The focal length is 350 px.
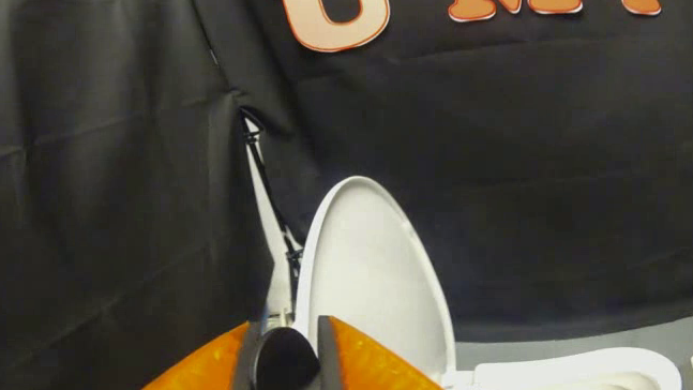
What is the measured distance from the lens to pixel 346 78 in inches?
37.35

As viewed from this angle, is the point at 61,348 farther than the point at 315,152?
No

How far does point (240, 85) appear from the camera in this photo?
1033mm

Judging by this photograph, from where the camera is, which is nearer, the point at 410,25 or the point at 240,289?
the point at 410,25

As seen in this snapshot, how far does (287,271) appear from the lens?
131.1cm

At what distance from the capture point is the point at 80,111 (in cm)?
55.7

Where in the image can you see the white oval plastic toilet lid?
(372, 271)

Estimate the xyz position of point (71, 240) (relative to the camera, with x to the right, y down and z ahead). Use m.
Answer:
(-0.511, 0.106, 0.508)

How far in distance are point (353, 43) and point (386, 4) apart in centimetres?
15.7

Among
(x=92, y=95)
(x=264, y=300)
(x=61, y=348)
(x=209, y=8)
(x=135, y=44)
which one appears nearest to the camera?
(x=61, y=348)

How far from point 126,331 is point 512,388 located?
2.441ft

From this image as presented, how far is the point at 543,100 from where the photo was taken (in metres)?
0.79

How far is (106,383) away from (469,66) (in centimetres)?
119.4

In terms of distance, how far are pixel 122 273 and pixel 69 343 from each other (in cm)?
21.7

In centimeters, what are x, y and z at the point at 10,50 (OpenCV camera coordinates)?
(-63.2, -32.1, 37.9)

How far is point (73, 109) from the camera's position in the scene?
0.54m

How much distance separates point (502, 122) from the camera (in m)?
0.86

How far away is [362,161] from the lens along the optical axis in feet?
3.48
